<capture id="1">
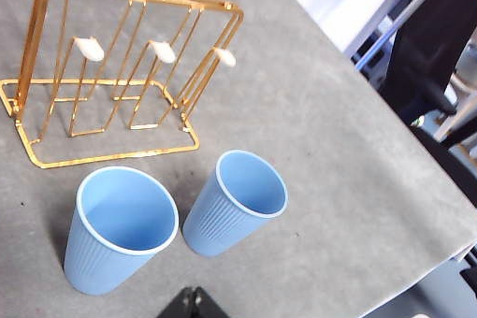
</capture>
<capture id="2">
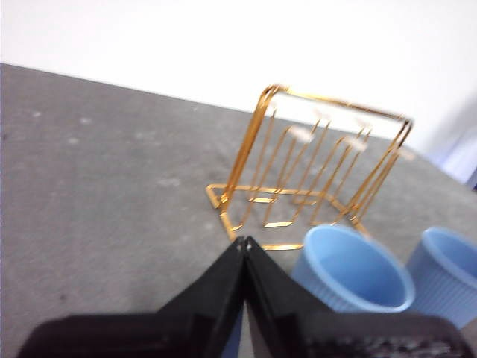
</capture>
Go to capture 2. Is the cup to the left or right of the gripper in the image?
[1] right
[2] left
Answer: 1
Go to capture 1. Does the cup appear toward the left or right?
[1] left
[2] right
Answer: 1
